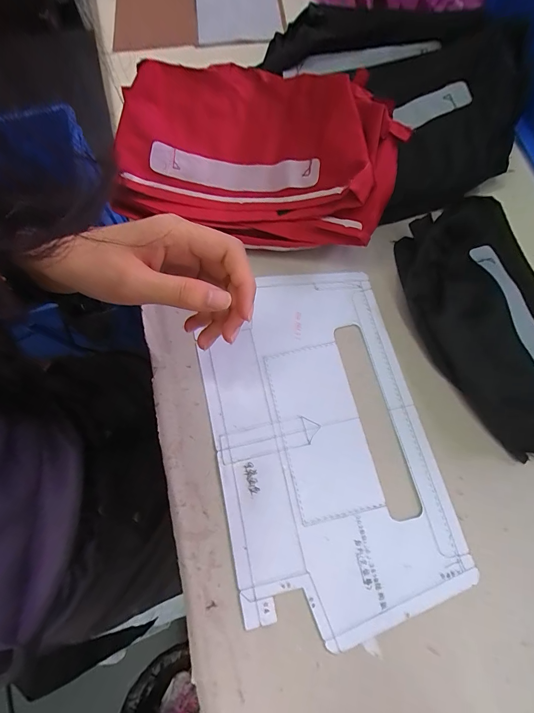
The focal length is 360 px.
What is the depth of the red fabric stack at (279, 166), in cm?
33.2
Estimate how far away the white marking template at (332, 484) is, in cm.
29.4
